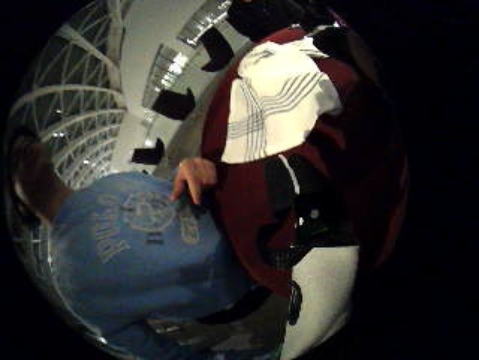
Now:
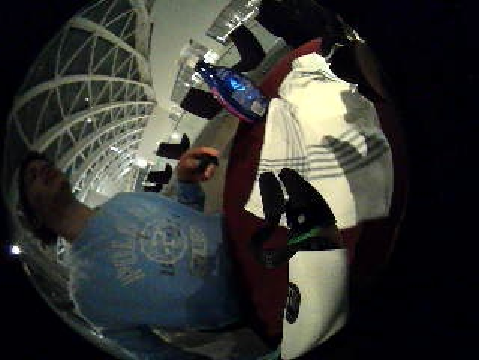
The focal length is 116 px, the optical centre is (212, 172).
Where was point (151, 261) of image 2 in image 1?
[136, 231]
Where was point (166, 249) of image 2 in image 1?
[153, 218]
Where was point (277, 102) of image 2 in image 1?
[237, 81]
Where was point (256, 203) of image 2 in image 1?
[229, 156]
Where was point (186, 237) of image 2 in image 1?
[171, 206]
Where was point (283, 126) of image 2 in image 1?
[242, 95]
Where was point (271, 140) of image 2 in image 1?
[233, 109]
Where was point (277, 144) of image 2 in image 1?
[238, 110]
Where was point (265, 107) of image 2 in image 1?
[227, 88]
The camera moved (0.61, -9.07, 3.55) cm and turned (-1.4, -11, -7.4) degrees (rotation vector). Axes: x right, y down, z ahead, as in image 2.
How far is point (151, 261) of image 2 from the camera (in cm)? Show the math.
In image 1: (136, 231)
Lens distortion: too large to triangulate
Depth ≈ 17.5 cm
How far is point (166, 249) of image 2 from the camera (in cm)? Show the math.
In image 1: (153, 218)
Lens distortion: too large to triangulate
Depth ≈ 20.9 cm
